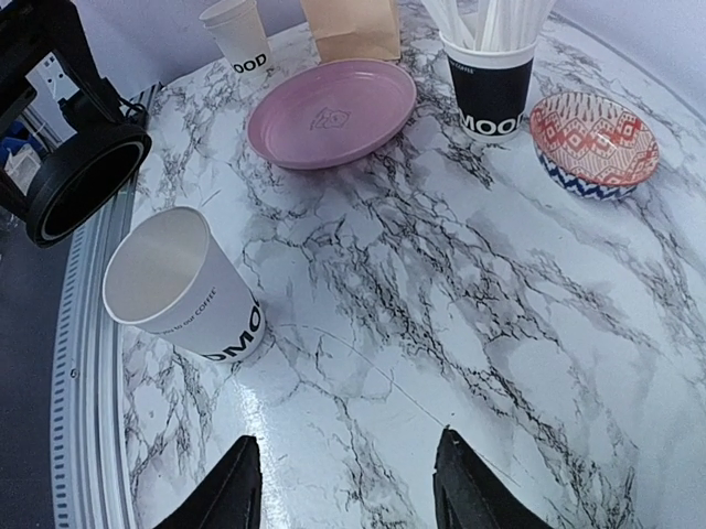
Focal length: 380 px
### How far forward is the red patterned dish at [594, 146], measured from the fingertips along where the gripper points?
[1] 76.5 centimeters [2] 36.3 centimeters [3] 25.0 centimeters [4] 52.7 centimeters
3

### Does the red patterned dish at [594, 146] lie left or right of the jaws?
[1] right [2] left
1

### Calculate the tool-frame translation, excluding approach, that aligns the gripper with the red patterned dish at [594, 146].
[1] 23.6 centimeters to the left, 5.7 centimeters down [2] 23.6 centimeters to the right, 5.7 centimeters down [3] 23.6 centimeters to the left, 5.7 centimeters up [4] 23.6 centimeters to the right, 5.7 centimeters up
4

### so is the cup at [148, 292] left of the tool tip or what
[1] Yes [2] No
1

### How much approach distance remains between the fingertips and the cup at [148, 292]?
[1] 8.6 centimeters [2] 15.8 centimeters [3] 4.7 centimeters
2

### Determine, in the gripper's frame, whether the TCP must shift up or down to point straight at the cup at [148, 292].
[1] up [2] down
2

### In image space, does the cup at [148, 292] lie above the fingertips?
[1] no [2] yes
2

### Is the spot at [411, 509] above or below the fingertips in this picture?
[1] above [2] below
2

